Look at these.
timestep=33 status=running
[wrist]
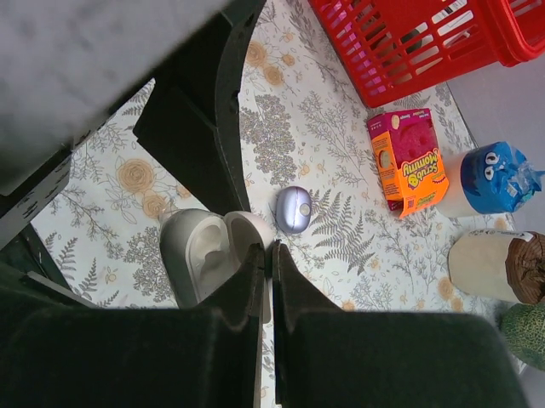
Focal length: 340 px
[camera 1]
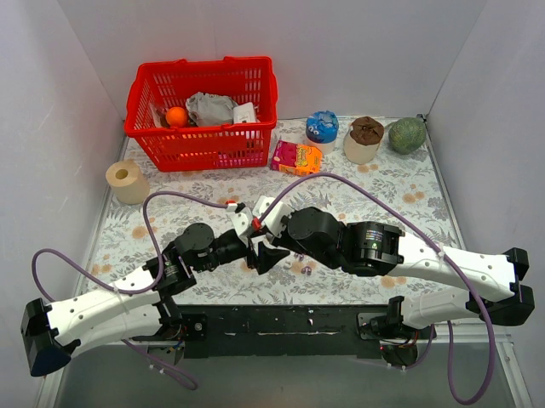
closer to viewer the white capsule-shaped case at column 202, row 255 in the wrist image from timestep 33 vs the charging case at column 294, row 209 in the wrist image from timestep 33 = The white capsule-shaped case
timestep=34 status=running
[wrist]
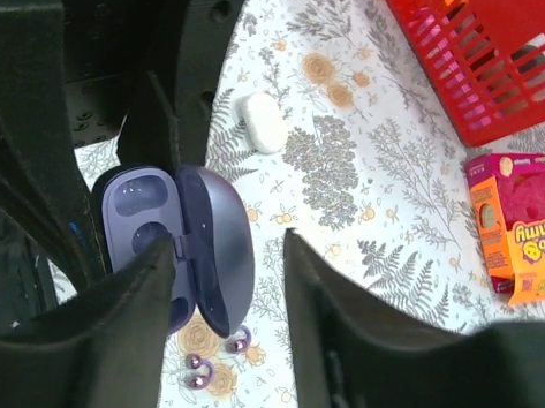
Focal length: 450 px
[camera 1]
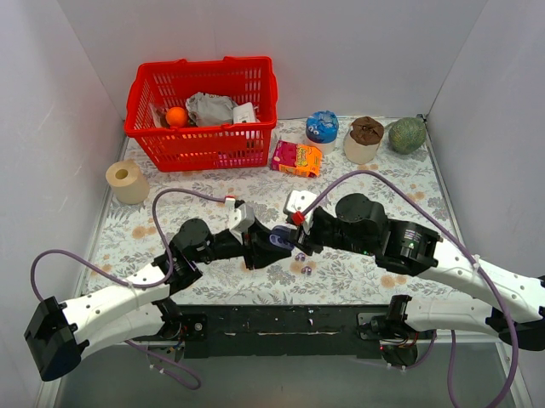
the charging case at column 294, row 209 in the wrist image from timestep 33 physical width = 48 millimeters
